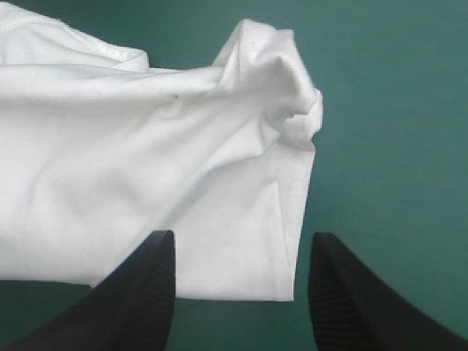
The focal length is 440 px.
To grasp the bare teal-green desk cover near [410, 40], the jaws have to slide right.
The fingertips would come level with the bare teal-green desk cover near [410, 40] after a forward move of 17 cm.
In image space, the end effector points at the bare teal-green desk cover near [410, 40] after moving up.
